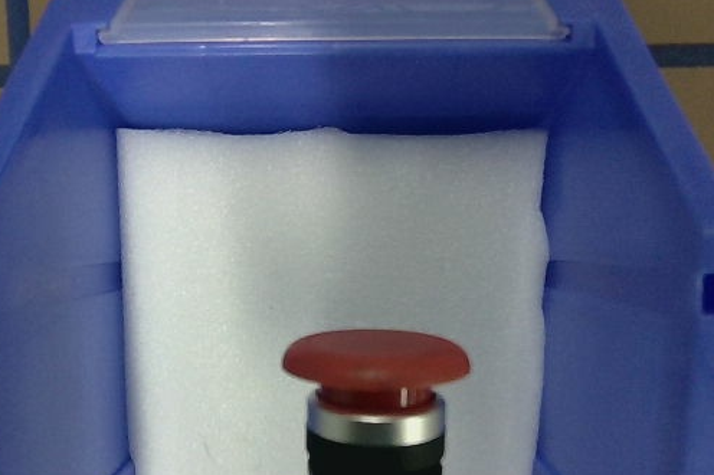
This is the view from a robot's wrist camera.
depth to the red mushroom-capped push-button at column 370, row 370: 6.1 inches
